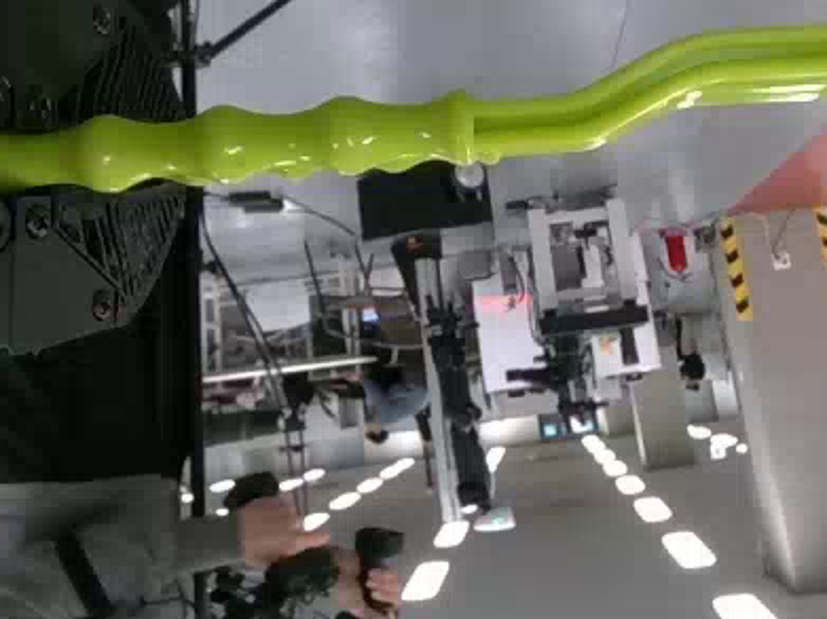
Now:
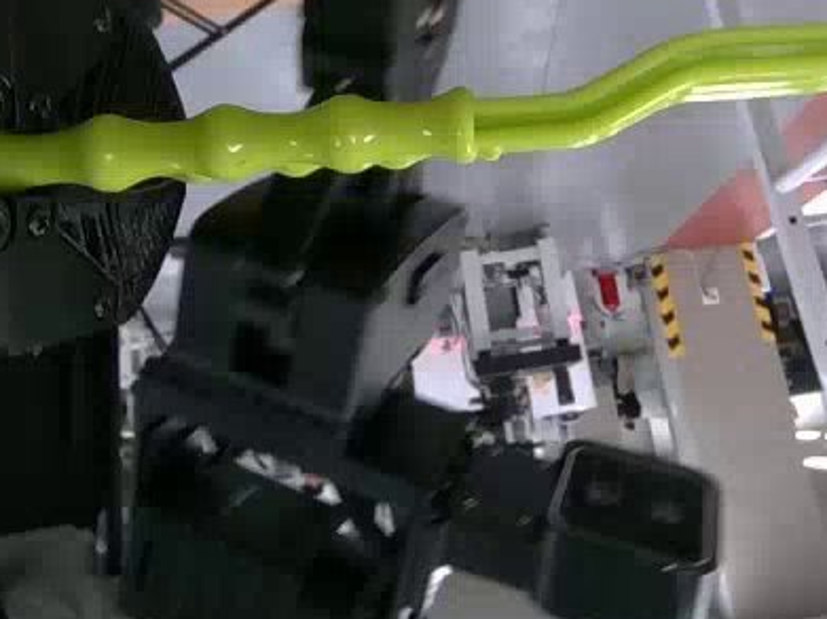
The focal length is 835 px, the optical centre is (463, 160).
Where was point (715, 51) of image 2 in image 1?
moved
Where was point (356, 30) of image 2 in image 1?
moved
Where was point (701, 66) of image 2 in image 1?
moved
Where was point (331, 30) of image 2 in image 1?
moved
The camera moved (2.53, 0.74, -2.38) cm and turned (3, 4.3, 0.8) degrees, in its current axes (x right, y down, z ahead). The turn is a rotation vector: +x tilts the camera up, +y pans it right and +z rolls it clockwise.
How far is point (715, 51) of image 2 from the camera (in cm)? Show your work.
Match in image 1: it moved, so can't triangulate
Depth by eye ≈ 16.7 cm
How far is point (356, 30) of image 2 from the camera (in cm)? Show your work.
Match in image 1: it moved, so can't triangulate
Depth by eye ≈ 19.6 cm
